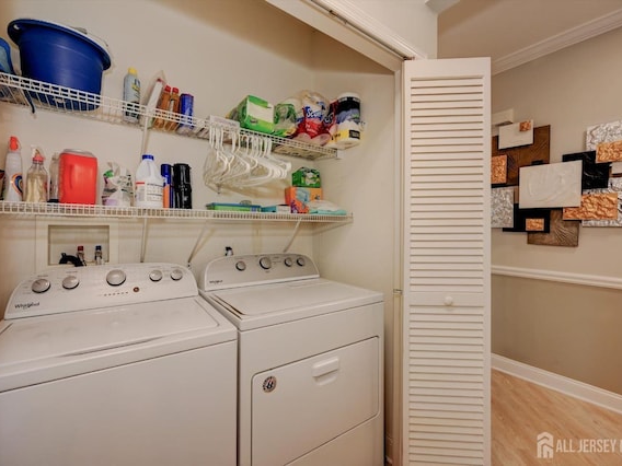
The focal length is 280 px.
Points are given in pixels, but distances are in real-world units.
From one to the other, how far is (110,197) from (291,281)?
1041 mm

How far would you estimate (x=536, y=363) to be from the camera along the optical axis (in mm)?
2450

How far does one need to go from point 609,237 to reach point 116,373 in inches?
119

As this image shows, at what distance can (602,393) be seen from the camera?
2.12 m

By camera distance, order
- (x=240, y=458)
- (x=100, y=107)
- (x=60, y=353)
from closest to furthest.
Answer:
1. (x=60, y=353)
2. (x=240, y=458)
3. (x=100, y=107)

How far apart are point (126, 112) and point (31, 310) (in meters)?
0.92

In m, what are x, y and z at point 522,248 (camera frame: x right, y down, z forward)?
(1.87, 0.14, 2.52)

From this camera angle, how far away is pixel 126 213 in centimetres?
115

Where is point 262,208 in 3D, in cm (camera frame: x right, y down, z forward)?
(-29, -14, 161)

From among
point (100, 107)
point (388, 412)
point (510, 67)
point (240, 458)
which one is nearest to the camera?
point (240, 458)

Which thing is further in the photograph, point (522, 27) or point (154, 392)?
point (522, 27)

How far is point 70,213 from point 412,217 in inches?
58.7

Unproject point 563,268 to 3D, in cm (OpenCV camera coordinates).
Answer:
(202, 29, 229)

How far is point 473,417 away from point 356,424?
0.59 meters

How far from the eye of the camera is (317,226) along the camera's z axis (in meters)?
2.15

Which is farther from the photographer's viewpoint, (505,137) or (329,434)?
(505,137)

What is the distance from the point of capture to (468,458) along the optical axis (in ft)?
4.64

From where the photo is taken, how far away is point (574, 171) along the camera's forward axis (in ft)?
7.24

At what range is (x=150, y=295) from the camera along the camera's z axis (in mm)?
1249

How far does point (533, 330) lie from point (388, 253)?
6.02 ft

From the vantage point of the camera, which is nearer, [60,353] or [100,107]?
[60,353]

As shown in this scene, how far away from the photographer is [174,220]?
1.56m

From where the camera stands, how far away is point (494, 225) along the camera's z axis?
2664 millimetres
